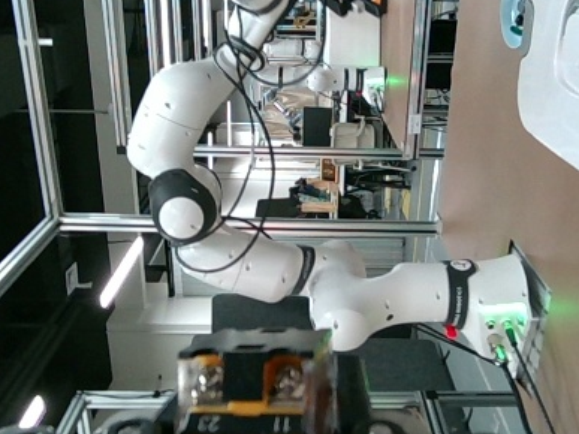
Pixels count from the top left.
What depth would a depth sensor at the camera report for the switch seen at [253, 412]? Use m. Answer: 0.114 m
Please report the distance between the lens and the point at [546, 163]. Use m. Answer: 0.959 m
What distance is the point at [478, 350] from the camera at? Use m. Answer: 1.070 m
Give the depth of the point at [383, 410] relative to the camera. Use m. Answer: 0.127 m
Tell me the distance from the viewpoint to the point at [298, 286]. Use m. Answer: 1.087 m
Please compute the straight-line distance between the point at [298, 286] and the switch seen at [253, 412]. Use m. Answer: 0.977 m
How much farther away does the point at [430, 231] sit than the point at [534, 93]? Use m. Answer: 1.152 m
